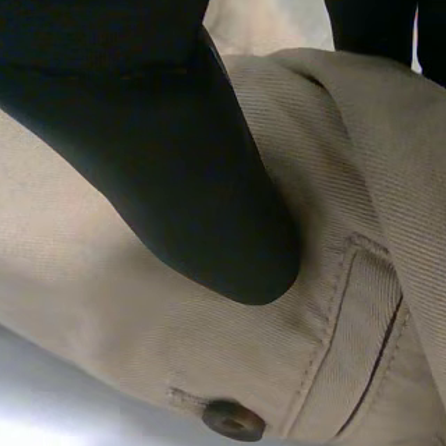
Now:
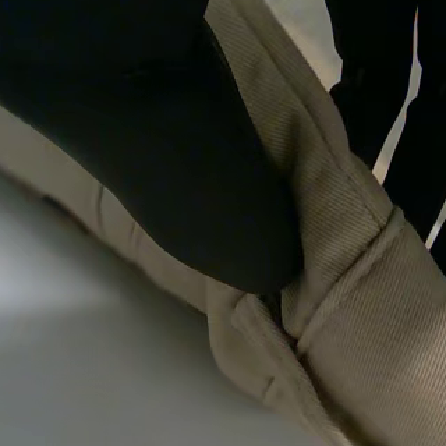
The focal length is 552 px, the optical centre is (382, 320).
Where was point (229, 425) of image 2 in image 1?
out of view
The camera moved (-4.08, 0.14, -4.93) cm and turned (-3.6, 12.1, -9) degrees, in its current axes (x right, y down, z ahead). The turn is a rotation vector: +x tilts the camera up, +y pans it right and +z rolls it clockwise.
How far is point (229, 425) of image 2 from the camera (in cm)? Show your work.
In image 1: out of view, so can't triangulate
Estimated depth ≈ 18.2 cm
